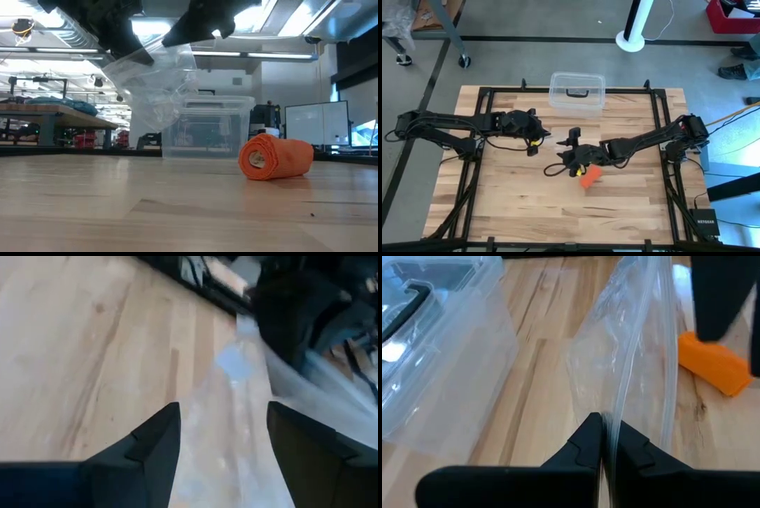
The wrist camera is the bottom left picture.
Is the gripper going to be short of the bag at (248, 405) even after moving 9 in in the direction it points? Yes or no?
Yes.
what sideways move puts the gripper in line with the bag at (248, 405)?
My estimate is 8 cm to the right.
